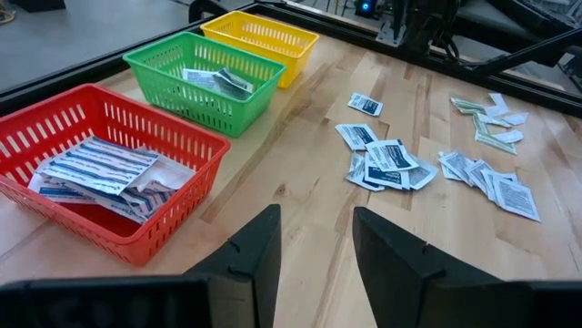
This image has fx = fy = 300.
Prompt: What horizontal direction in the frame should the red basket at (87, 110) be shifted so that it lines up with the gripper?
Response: right

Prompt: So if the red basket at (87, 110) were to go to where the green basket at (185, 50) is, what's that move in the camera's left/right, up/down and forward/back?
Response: 1.7 in to the right, 4.1 in up, 4.9 in forward

